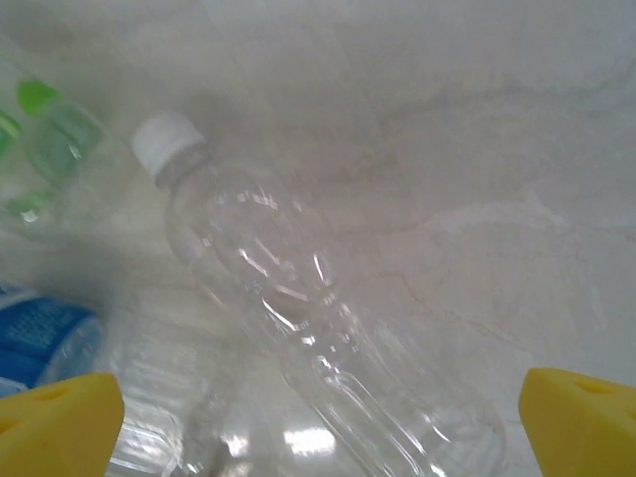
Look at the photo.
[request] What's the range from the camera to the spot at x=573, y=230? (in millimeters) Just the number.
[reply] 240
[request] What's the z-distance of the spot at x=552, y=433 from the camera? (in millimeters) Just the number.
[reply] 82
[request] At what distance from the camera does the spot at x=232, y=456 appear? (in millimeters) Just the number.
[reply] 211
